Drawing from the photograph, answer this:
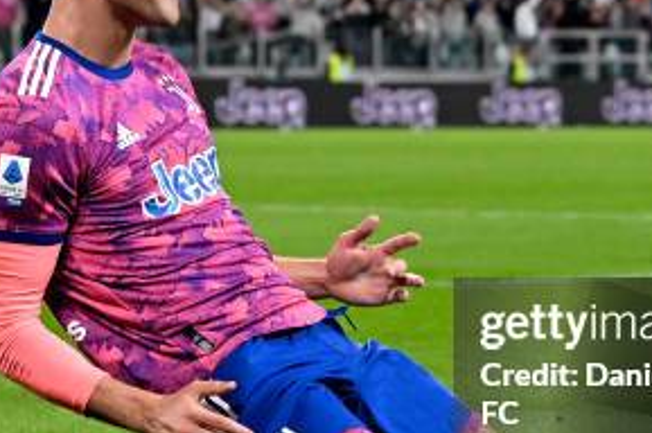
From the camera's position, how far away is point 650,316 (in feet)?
20.8

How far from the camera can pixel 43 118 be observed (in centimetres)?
596

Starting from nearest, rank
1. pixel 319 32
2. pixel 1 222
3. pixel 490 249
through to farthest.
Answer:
pixel 1 222, pixel 490 249, pixel 319 32

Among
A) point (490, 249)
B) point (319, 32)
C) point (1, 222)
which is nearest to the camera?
point (1, 222)

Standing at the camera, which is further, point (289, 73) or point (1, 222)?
point (289, 73)

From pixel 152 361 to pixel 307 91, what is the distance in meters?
34.9

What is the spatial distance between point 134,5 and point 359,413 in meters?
1.12

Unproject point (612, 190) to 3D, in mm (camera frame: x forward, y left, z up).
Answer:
(23746, -2632, 238)

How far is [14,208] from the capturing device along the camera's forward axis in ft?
19.5

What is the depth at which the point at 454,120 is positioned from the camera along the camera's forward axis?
42.4 m

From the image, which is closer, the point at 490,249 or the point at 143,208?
the point at 143,208

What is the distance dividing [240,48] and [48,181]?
34028 mm

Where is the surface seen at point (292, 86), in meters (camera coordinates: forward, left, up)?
(40.84, 0.53, 2.05)

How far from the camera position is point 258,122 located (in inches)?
1608

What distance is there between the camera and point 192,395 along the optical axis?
5681 millimetres

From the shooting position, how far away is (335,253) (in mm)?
6508

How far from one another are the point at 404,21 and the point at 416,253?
84.6ft

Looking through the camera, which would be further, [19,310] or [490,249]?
[490,249]

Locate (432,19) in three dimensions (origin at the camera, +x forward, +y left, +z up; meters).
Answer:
(41.93, -1.72, 3.20)

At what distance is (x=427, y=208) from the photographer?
21.2m

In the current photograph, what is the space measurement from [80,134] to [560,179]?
2007cm

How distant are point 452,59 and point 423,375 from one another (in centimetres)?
3540

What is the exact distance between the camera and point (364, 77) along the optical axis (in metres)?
41.1
